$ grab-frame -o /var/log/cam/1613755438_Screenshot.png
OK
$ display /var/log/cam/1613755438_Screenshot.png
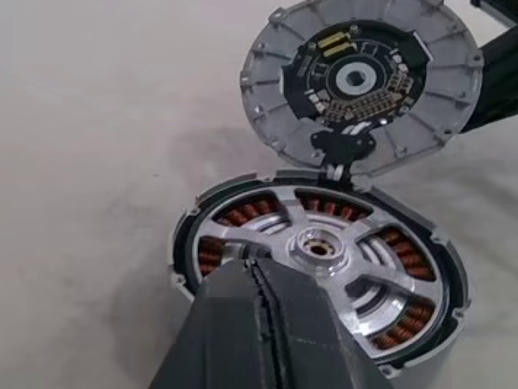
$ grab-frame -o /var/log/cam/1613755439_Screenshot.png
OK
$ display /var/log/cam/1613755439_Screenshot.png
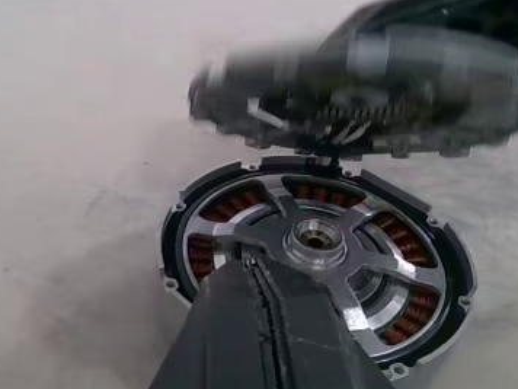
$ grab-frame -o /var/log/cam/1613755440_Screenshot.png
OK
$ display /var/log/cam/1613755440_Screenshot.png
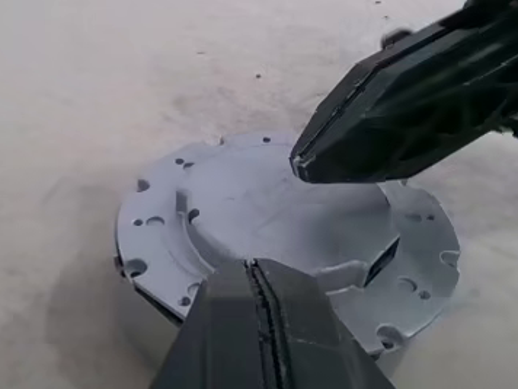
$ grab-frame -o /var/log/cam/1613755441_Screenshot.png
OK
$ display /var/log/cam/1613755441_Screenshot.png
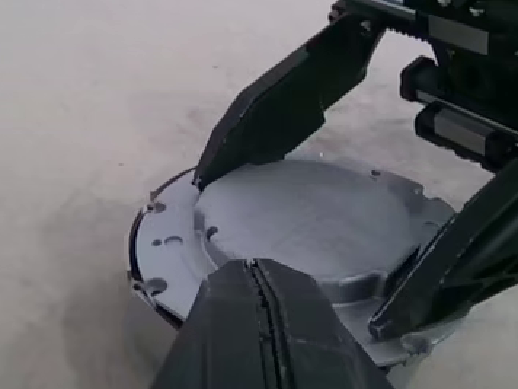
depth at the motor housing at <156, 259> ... 15.8 cm
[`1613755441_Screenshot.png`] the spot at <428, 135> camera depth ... 19.0 cm
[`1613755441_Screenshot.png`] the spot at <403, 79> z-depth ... 19.1 cm
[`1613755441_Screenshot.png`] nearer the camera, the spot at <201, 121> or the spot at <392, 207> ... the spot at <392, 207>
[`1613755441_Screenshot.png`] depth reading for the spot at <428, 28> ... 16.4 cm
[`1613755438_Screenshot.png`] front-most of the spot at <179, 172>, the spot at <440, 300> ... the spot at <440, 300>
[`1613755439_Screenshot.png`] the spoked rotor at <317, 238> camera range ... 16.1 cm
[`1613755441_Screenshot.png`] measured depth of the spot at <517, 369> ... 18.3 cm
